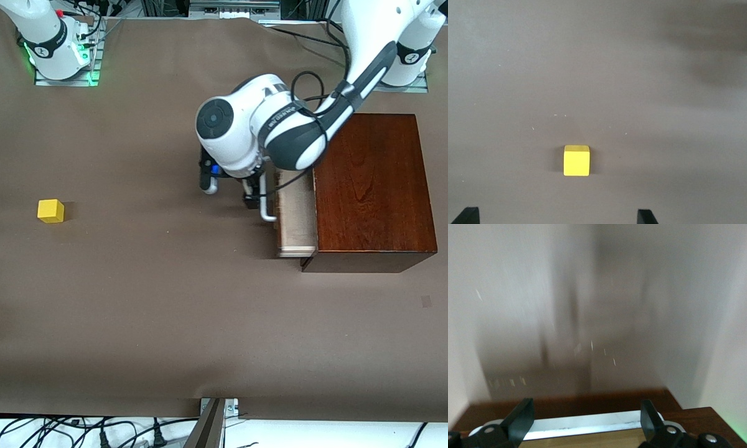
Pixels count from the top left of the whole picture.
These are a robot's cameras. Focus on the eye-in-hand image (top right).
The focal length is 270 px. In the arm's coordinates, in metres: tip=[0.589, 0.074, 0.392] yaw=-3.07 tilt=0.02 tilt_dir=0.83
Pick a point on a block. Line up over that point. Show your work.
Block: at (577, 160)
Where the gripper would land: (574, 122)
Gap right in the image ≈ 0.005 m
Gap up in the image ≈ -0.068 m
Image right, in the arm's axes = (cos(yaw), sin(yaw)) = (cos(-3.07), sin(-3.07)) = (-0.997, -0.072)
Image up, in the arm's axes = (-sin(yaw), cos(yaw)) = (0.072, -0.997)
Move = gap right * image right + gap up * image up = 0.005 * (-0.997, -0.072) + (-0.068) * (0.072, -0.997) = (-0.010, 0.067) m
New position = tip + move = (0.589, 0.074) + (-0.010, 0.067) = (0.579, 0.141) m
Distance to move = sqrt((-0.010)^2 + 0.067^2) = 0.068 m
Lined up already (within 0.02 m)? 0.068 >= 0.02, so no
